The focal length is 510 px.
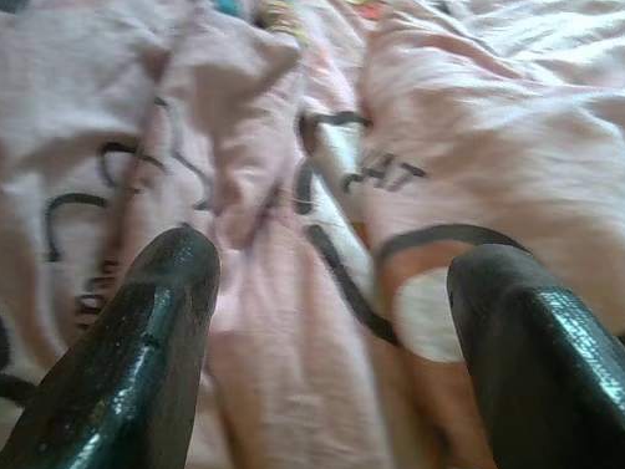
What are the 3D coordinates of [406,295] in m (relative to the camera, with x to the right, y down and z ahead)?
(0.042, 0.028, 0.229)

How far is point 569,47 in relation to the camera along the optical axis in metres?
0.420

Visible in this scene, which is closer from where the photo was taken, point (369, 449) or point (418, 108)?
point (369, 449)

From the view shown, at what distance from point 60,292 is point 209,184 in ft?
0.283

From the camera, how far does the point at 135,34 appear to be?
263 mm

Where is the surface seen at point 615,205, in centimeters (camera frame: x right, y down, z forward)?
(13.0, -1.2, 21.9)

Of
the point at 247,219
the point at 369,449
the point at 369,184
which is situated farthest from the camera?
the point at 369,184

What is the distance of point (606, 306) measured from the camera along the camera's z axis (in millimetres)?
198

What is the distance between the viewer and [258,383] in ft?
0.683

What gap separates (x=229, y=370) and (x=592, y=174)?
18.4 cm

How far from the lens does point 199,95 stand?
264mm

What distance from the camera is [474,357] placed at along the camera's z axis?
9.2cm

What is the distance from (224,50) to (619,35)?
35.6cm

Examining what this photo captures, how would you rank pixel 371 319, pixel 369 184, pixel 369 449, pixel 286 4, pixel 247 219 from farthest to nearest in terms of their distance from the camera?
pixel 286 4 → pixel 369 184 → pixel 247 219 → pixel 371 319 → pixel 369 449

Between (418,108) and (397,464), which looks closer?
(397,464)

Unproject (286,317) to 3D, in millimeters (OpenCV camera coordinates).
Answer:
(-12, 37, 224)

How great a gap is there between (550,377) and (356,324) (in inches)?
6.45

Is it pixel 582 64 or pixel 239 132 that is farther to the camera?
pixel 582 64

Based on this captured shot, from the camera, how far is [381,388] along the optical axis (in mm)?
212

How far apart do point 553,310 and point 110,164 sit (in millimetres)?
214

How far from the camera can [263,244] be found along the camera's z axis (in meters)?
0.251

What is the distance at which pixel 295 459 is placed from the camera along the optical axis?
199 millimetres

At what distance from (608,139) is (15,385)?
291mm
